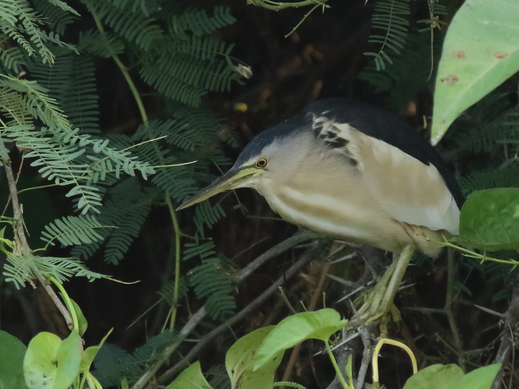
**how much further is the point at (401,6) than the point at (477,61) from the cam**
22.4 cm.

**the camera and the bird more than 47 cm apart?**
Yes.

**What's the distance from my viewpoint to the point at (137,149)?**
68.2 cm.

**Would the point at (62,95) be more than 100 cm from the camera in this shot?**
No.

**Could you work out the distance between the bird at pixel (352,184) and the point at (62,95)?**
20.6 cm.

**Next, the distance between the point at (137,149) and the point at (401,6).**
20.4 cm.

